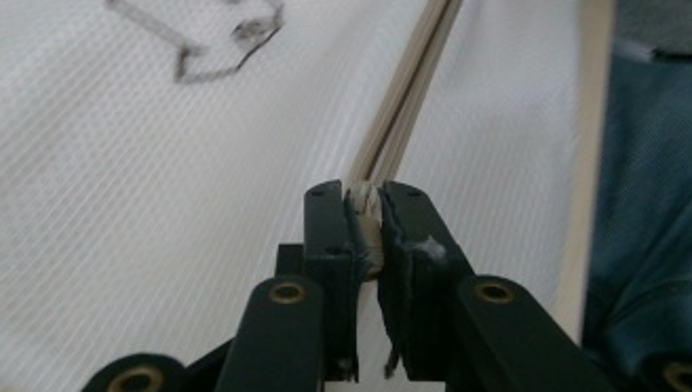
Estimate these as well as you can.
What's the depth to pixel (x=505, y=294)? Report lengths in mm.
Around 71 millimetres.

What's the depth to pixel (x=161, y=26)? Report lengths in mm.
Around 184 millimetres.

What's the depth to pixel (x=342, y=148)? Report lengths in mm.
Around 164 millimetres.

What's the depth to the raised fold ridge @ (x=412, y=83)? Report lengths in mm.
Around 183 millimetres.

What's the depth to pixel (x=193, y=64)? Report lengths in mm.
Around 179 millimetres.

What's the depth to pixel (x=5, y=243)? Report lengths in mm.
Around 136 millimetres.

